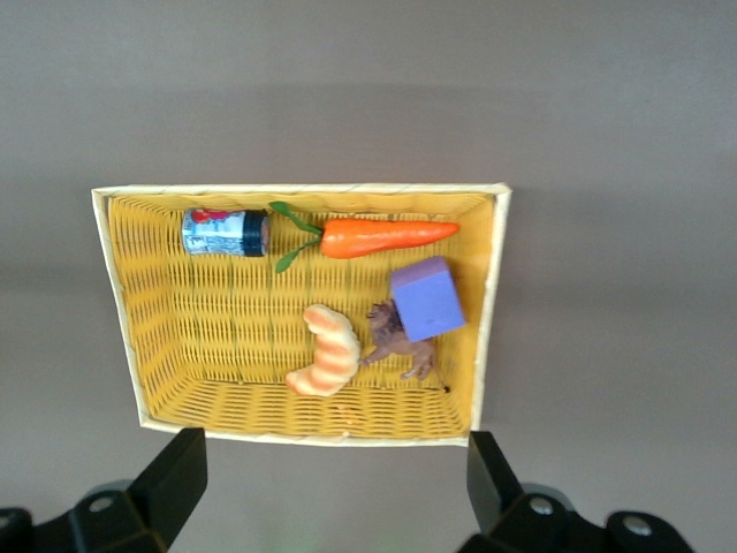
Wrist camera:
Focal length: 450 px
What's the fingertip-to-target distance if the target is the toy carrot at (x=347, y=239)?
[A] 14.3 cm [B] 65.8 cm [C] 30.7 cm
C
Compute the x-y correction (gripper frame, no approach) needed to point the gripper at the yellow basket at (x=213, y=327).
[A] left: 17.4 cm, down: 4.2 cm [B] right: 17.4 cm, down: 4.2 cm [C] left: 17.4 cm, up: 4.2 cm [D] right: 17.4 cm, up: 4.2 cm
A
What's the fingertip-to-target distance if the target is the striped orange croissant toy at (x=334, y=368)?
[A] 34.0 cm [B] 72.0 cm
A
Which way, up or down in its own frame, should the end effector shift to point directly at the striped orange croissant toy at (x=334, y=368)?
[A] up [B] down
B
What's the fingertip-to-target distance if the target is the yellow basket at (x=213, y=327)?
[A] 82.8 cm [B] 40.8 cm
B
